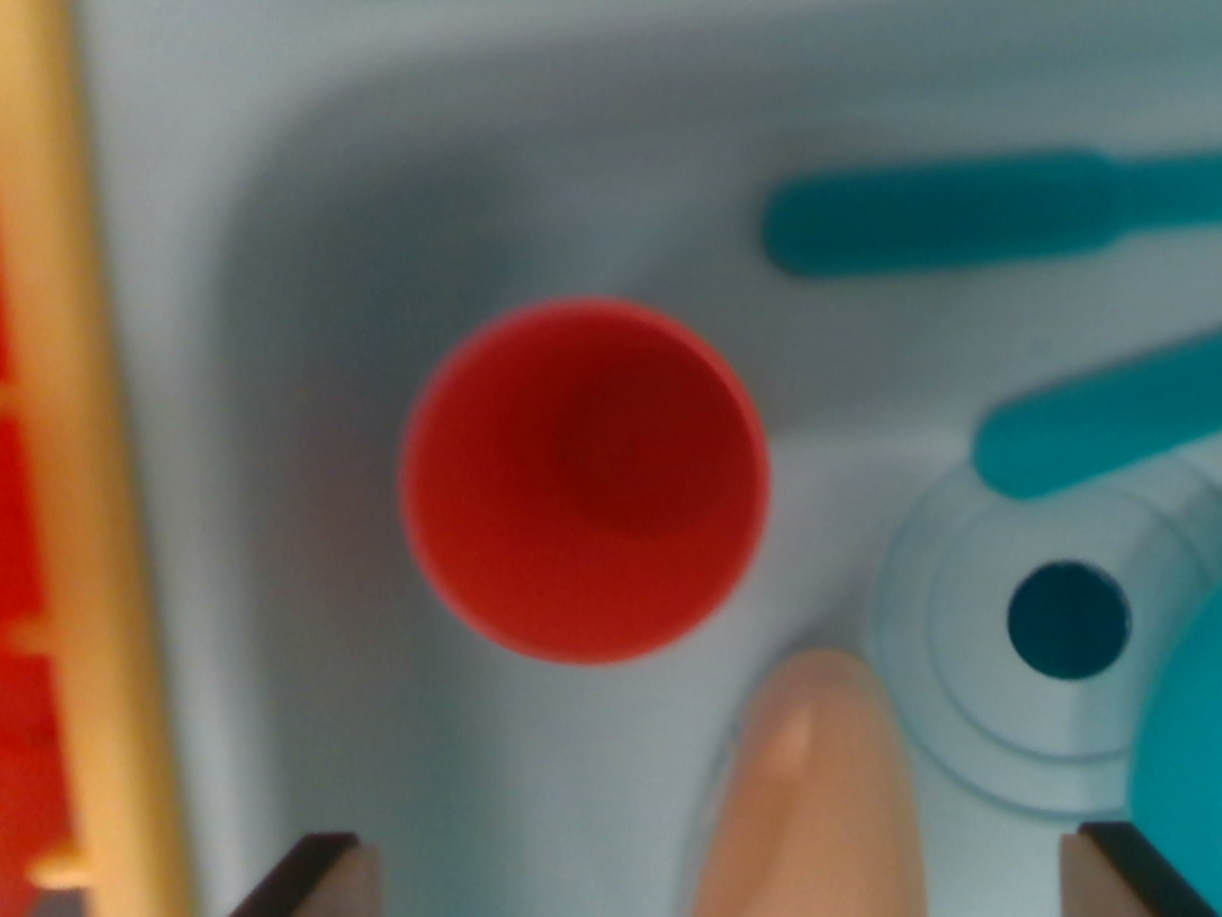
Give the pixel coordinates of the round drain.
(1068,619)

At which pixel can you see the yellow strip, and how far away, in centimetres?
(79,404), 14.0 cm

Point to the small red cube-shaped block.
not in view

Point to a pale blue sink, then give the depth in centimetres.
(337,178), 16.3 cm

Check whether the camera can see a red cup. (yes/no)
yes

